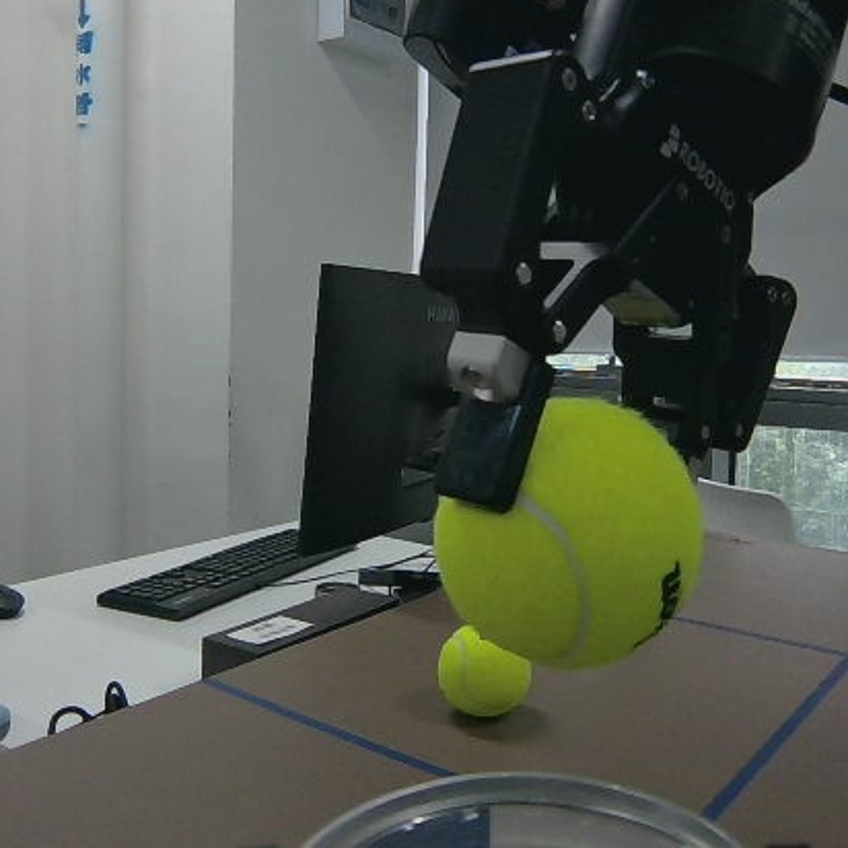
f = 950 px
- the yellow-green tennis ball at <569, 579>, width
(Unit: mm)
- 71 millimetres.
- Camera-to-yellow-green tennis ball at <569, 579> range? (Unit: mm)
- 234 millimetres.
